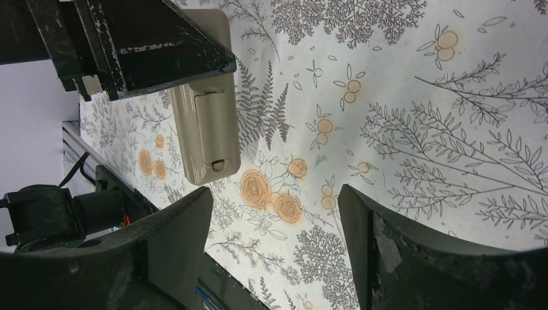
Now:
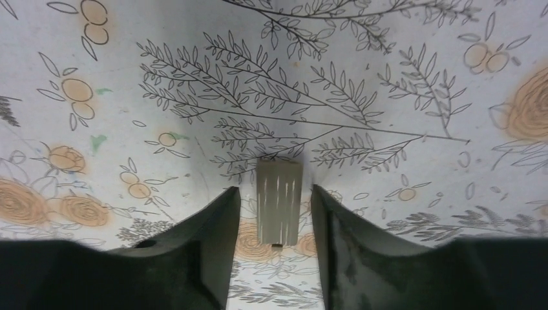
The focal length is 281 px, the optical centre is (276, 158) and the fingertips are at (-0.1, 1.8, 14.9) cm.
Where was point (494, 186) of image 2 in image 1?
out of view
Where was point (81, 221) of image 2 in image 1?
[281, 215]
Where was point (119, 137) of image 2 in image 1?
[334, 159]
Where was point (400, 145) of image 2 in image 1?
out of view
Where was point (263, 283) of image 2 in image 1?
out of view
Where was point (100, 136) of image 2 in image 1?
[323, 156]
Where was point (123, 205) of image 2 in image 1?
[313, 210]
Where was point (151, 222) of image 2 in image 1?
[324, 232]
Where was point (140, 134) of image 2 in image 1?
[347, 159]
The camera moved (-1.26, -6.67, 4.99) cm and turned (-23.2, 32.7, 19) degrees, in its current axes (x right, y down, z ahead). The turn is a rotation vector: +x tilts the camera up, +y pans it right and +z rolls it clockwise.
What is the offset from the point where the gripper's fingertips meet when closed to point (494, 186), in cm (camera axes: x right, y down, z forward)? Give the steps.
Match in image 1: out of view, so can't triangulate
Depth by eye ≈ 15.3 cm
Right of the camera ≈ 12.0 cm
Down from the camera ≈ 1.6 cm
Offset = (right, down, depth) − fingertips = (12.0, 1.6, 15.3) − (-0.1, 1.8, 14.9) = (12.1, -0.2, 0.4) cm
Between the fingers? no
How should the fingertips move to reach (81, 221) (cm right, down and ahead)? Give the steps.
Match in image 1: (281, 215)
Lens distortion: small
Without the rotation = (281, 215) rotated by (23.2, -32.7, -19) degrees = (105, 124)
Shift in y = 124 − 221 = -97 px
Pixels from centre = 124 − 158 = -34 px
Depth = (focal length × move down − pixels from centre × move ahead) ÷ shift = (281 × (-6.67) − (-34) × 4.99) ÷ (-97) = (-1874.27 − (-169.66)) ÷ (-97) = -1704.61 ÷ (-97) = 17.6 cm
Right of the camera ≈ -12.5 cm
Down from the camera ≈ 4.0 cm
Offset = (right, down, depth) − fingertips = (-12.5, 4.0, 17.6) − (-0.1, 1.8, 14.9) = (-12.4, 2.2, 2.7) cm
Between the fingers? no
